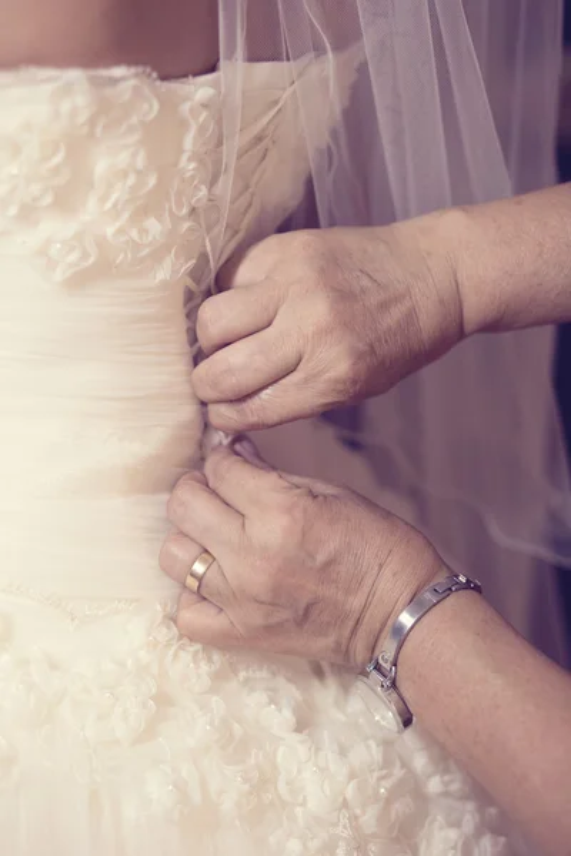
Input: Tell me the actual length of the silver bracelet.
Options: 2 centimetres | 4 centimetres | 6 centimetres | 3 centimetres
Output: 6 centimetres
